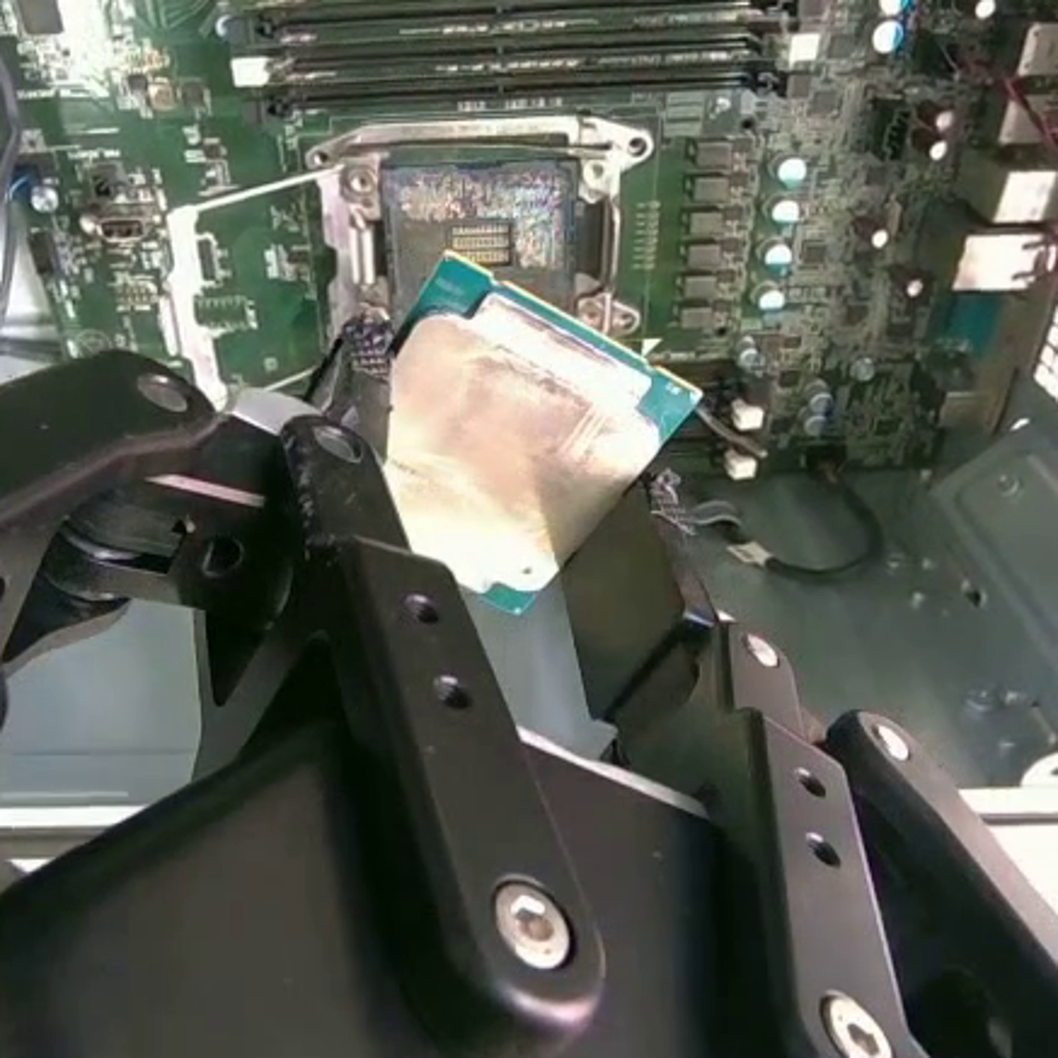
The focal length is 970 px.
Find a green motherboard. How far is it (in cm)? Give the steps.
Location: (705, 139)
Opposite edges: (30, 199), (984, 199)
Apparent size = 984 - 30 = 954 px
True size ~ 28.4 cm
Depth = focal length * true size / apparent size = 970 * 28.4 / 954 = 28.9 cm
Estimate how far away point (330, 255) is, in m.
0.305
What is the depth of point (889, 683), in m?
0.268
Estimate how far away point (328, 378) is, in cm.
13.9
